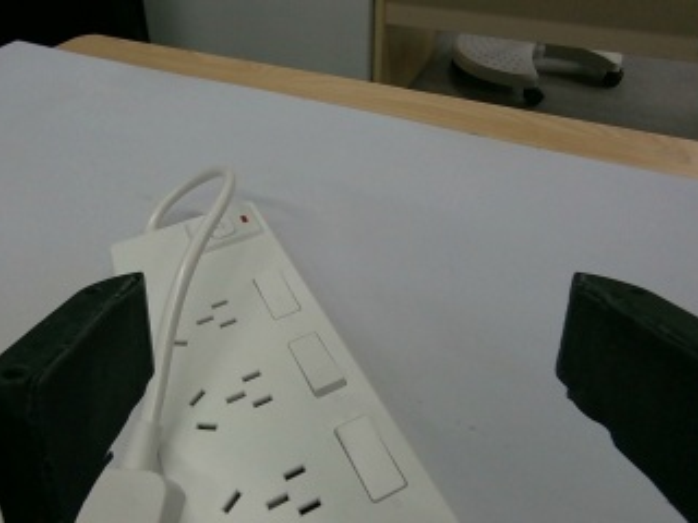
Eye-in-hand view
point-to-point distance the spot at (x=376, y=53)–the spot at (x=134, y=105) (centimetres)	117.6
power strip pixel	(x=286, y=369)
the spot at (x=483, y=168) depth estimate (centimetres)	34.4
